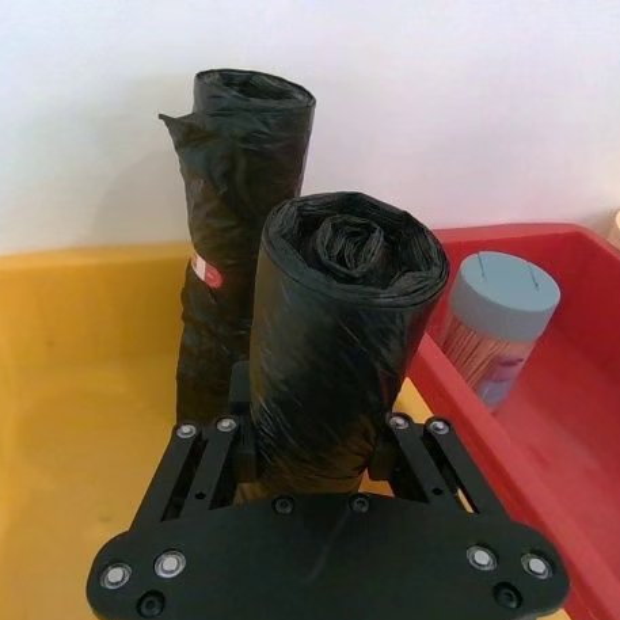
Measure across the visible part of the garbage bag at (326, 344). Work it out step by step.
Actual size ≈ 4.1 cm
Edges: (251, 336), (413, 354)
Size in the image = √((413 - 251)² + (354 - 336)²) = 163 px
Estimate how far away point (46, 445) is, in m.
0.26
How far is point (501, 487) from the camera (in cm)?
19.8
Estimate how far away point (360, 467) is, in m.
0.15
